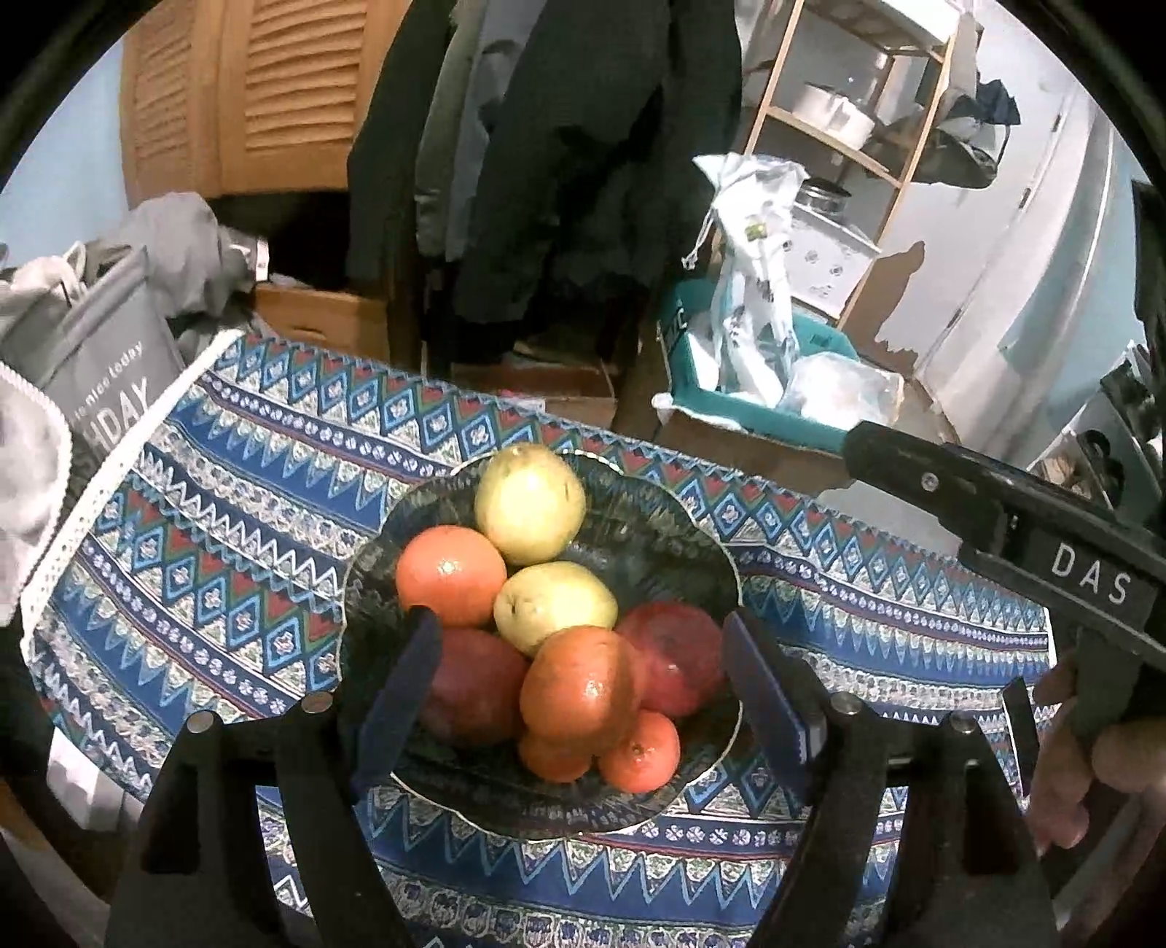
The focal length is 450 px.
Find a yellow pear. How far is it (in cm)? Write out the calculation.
Location: (540, 600)
Endpoints: (495, 624), (603, 585)
Span in the image = sqrt((603 - 495)**2 + (624 - 585)**2) = 115 px
Actual span ~ 6.4 cm
Depth = focal length * actual span / span in the image = 450 * 6.4 / 115 = 25.0 cm
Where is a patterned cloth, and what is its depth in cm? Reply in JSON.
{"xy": [204, 587], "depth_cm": 23.1}
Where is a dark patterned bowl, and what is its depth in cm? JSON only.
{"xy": [638, 538], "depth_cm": 32.3}
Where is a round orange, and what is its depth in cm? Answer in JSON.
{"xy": [451, 571], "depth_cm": 23.7}
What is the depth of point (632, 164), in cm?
44.3
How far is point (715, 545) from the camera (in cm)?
28.2
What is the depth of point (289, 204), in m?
0.597
